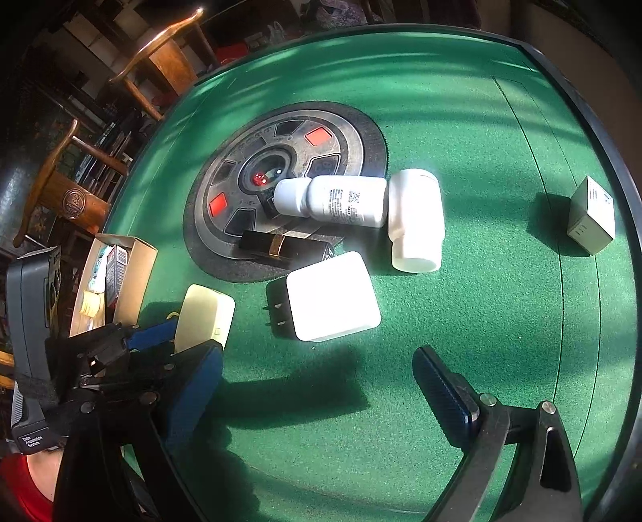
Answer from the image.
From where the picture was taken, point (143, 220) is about 12 inches away.
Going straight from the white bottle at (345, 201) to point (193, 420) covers 6 inches.
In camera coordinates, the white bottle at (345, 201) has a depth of 6 inches.
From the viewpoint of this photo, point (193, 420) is 3 inches away.
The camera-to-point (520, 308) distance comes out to 5 inches.
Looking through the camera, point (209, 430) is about 7 inches away.
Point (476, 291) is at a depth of 5 inches.
